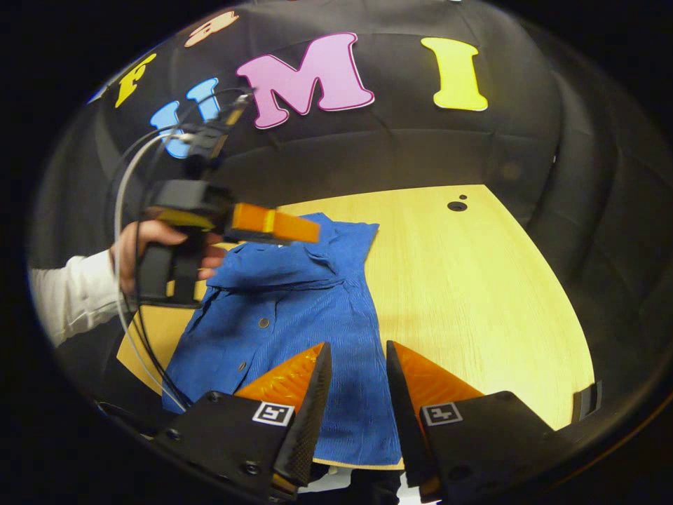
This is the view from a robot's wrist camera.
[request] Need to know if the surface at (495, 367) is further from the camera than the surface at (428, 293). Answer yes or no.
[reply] No
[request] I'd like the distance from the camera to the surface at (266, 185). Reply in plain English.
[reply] From where the picture was taken, the surface at (266, 185) is about 741 mm away.
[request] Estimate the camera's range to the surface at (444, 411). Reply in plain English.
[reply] Seen from the camera, the surface at (444, 411) lies at a depth of 57 mm.
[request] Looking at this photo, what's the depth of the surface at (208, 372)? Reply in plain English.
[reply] The camera is separated from the surface at (208, 372) by 284 mm.
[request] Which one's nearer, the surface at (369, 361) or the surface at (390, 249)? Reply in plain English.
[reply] Depth-wise, of the surface at (369, 361) and the surface at (390, 249), the nearer is the surface at (369, 361).
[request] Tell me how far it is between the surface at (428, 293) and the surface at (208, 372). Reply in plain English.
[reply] In the real scene, the surface at (428, 293) and the surface at (208, 372) are separated by 405 mm, point to point.
